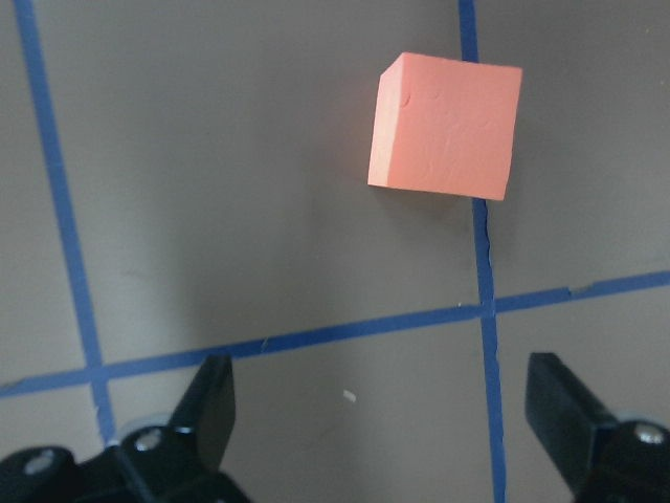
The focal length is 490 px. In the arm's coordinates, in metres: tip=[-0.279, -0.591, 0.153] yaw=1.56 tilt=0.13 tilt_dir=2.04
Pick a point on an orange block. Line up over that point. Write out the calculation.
Orange block: at (445, 114)
Where the gripper would land: (340, 279)
Gap right in the image ≈ 0.046 m
Gap up in the image ≈ 0.090 m
Image right, in the arm's axes = (cos(yaw), sin(yaw)) = (cos(1.56), sin(1.56)) = (0.011, 1.000)
Image up, in the arm's axes = (-sin(yaw), cos(yaw)) = (-1.000, 0.011)
Move = gap right × image right + gap up × image up = 0.046 × (0.011, 1.000) + 0.090 × (-1.000, 0.011) = (-0.089, 0.047) m
Target = tip + move = (-0.279, -0.591) + (-0.089, 0.047) = (-0.368, -0.544) m
Length of the move = √((-0.089)² + 0.047²) = 0.101 m
Lined up before moving (within 0.02 m)? 0.101 ≥ 0.02, so no
